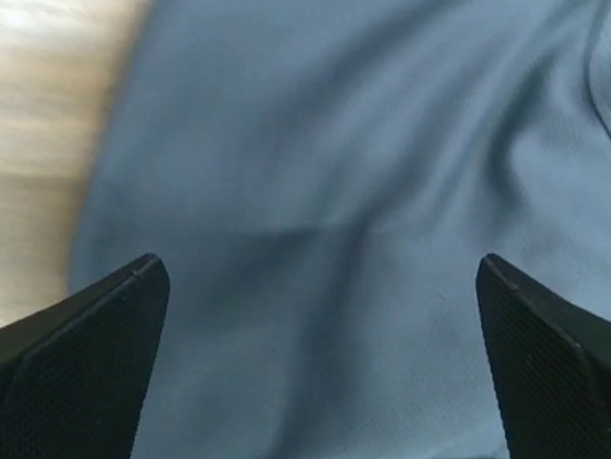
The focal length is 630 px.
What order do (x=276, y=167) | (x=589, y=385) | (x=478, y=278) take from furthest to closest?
(x=276, y=167) > (x=478, y=278) > (x=589, y=385)

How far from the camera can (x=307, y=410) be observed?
17.1 cm

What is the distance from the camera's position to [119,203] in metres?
0.168

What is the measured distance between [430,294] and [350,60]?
0.224 ft

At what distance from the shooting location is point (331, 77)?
0.169m

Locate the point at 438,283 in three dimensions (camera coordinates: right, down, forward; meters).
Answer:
(0.037, 0.015, 0.176)

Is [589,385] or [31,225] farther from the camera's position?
[31,225]

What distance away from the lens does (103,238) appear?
0.555ft

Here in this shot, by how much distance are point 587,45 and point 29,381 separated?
15.9 cm

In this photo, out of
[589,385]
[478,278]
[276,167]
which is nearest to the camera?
[589,385]

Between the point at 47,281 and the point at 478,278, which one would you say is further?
the point at 47,281

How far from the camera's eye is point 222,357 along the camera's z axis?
16.7 cm

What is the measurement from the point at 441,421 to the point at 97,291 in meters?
0.102

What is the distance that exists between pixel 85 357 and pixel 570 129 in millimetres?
140

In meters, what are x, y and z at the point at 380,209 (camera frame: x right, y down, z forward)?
(0.021, -0.006, 0.174)

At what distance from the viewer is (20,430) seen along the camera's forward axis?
88 mm

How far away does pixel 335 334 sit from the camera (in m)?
0.173

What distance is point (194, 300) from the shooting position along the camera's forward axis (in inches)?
6.54

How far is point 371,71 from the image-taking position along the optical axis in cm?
16.7

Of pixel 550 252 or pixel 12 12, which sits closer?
pixel 12 12

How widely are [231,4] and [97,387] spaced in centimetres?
10.5

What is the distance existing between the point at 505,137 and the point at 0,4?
5.36 inches

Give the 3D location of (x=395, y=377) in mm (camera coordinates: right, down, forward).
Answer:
(24, 40, 172)
